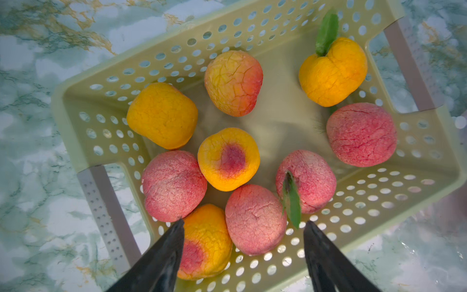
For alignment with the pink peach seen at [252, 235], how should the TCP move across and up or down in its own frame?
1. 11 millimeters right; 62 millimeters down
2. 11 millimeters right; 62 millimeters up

1

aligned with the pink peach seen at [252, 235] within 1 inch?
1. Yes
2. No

2

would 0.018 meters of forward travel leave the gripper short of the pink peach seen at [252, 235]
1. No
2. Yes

2

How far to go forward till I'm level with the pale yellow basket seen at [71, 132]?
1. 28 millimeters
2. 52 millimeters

2

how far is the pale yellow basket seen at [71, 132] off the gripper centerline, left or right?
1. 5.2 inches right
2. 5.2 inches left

2

